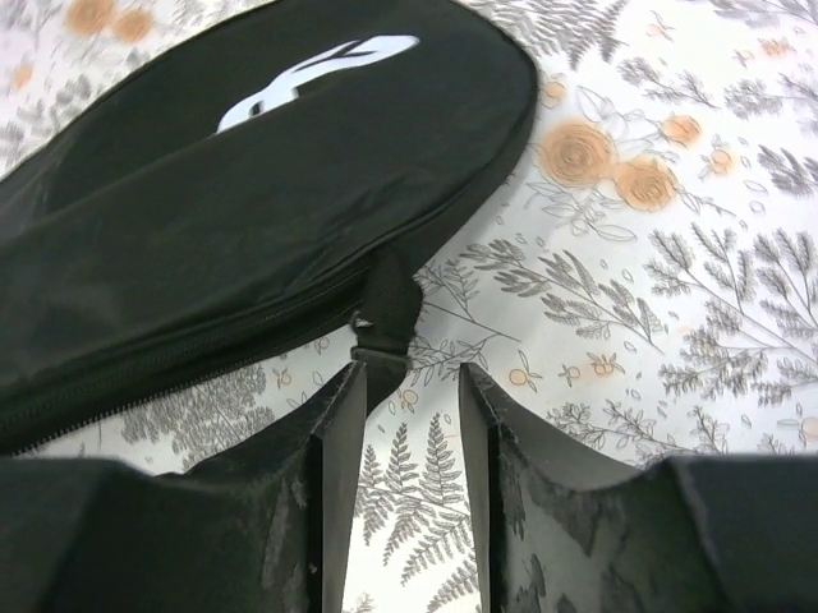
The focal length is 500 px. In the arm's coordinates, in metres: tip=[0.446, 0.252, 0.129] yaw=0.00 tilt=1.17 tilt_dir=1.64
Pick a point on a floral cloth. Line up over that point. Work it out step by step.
Floral cloth: pixel (632, 284)
Spot straight below the gripper: (445, 413)
Offset right in the picture ≈ 0.097 m
Offset up in the picture ≈ 0.062 m
Picture right, in the arm's axes = (cos(yaw), sin(yaw)) = (cos(0.00), sin(0.00)) = (1.000, 0.000)
Picture up, in the arm's axes = (-sin(yaw), cos(yaw)) = (0.000, 1.000)
Move = offset right * picture right + offset up * picture up = 0.097 * (1.000, 0.000) + 0.062 * (0.000, 1.000) = (0.097, 0.062) m
Goal = tip + move = (0.446, 0.252) + (0.097, 0.062) = (0.543, 0.314) m
Length of the move = sqrt(0.097^2 + 0.062^2) = 0.115 m
Lined up before the move (within 0.02 m)? 0.115 >= 0.02, so no
